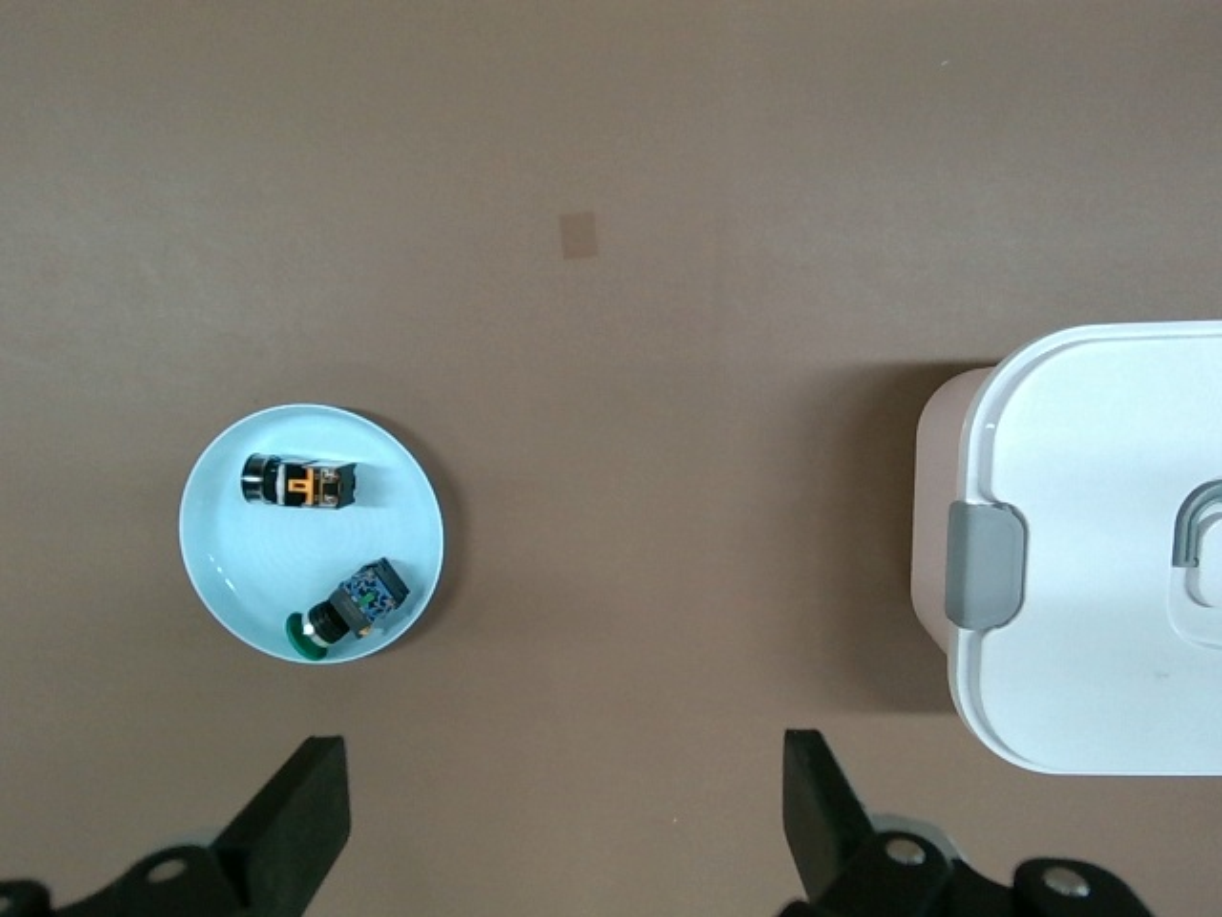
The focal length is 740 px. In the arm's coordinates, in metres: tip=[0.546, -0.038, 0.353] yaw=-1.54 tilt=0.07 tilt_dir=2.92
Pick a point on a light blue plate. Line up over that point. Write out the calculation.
Light blue plate: at (260, 562)
Where the gripper would land: (611, 476)
Error right in the image ≈ -0.256 m
Error up in the image ≈ -0.059 m
Image right, in the arm's axes = (cos(yaw), sin(yaw)) = (cos(-1.54), sin(-1.54)) = (0.031, -1.000)
Image up, in the arm's axes = (-sin(yaw), cos(yaw)) = (1.000, 0.031)
Move = error right × image right + error up × image up = -0.256 × (0.031, -1.000) + (-0.059) × (1.000, 0.031) = (-0.067, 0.254) m
Target = tip + move = (0.546, -0.038) + (-0.067, 0.254) = (0.479, 0.216) m
Length of the move = √((-0.067)² + 0.254²) = 0.263 m
Lined up to begin with (within 0.02 m)? 0.263 ≥ 0.02, so no
